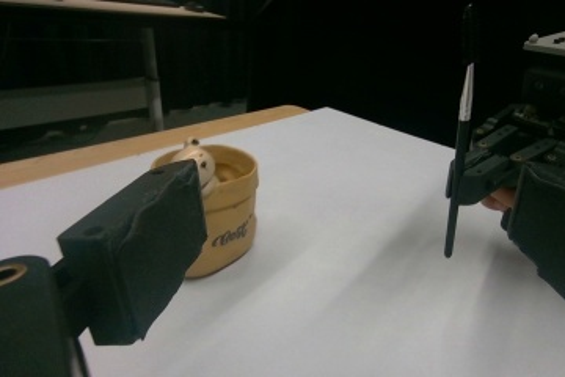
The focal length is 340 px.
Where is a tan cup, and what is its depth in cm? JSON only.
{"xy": [229, 200], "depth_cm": 24.2}
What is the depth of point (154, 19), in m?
1.107
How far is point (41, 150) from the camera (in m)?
1.681
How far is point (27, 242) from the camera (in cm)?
26.6
